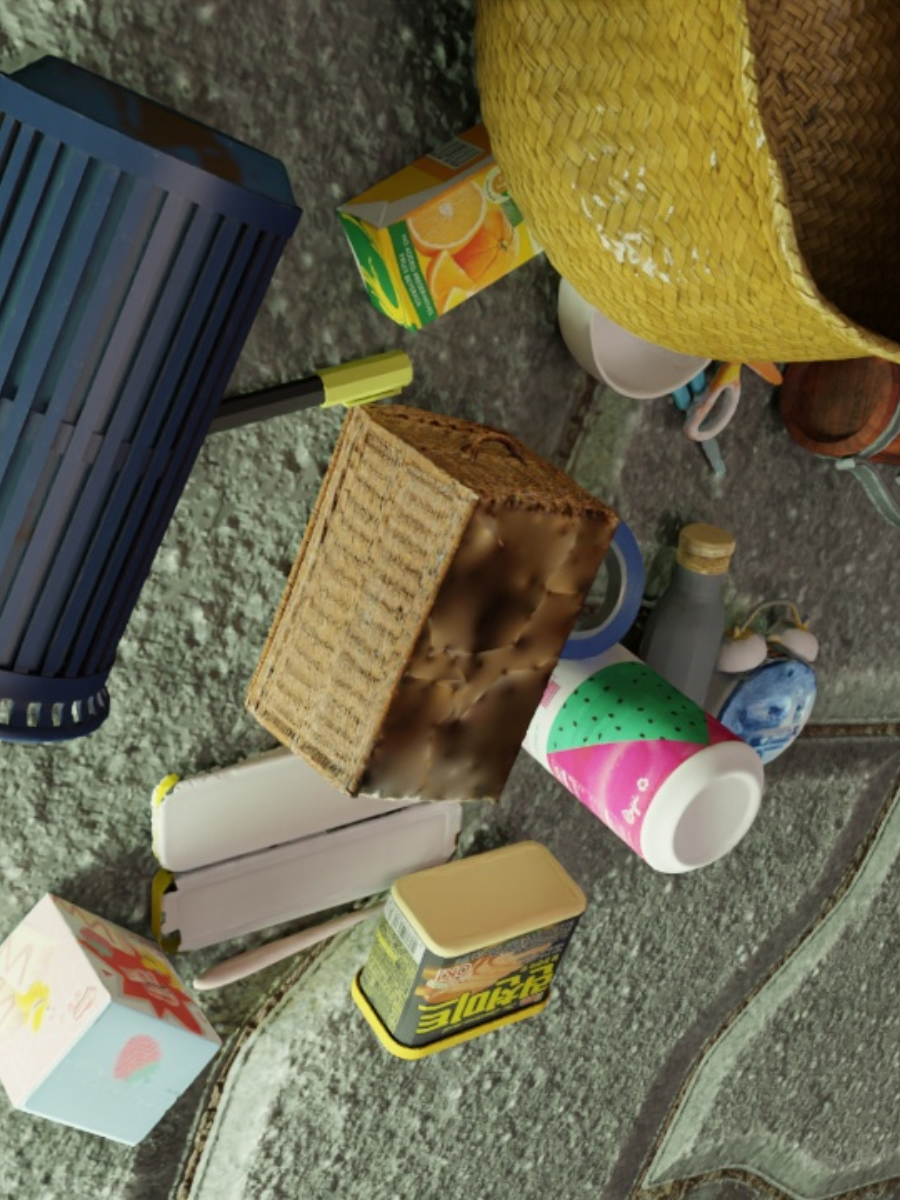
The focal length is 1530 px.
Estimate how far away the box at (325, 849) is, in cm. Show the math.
Endpoints: (151, 884), (461, 804)
Real span: about 19.1 cm
Apparent span = sqrt((461 - 151)^2 + (884 - 804)^2) = 320 px
Depth = focal length * real span / apparent span = 1530 * 19.1 / 320 = 91.3 cm
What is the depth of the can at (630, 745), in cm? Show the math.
Endpoints: (549, 680), (744, 835)
Real span: about 14.9 cm
Apparent span = sqrt((744 - 549)^2 + (835 - 680)^2) = 249 px
Depth = focal length * real span / apparent span = 1530 * 14.9 / 249 = 91.6 cm
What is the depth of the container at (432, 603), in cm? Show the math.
Endpoints: (495, 428), (364, 795)
Real span: about 20.8 cm
Apparent span = sqrt((495 - 364)^2 + (795 - 428)^2) = 390 px
Depth = focal length * real span / apparent span = 1530 * 20.8 / 390 = 81.6 cm
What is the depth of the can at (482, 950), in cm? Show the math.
Endpoints: (351, 992), (586, 901)
Real span: about 16.3 cm
Apparent span = sqrt((586 - 351)^2 + (992 - 901)^2) = 252 px
Depth = focal length * real span / apparent span = 1530 * 16.3 / 252 = 99.0 cm
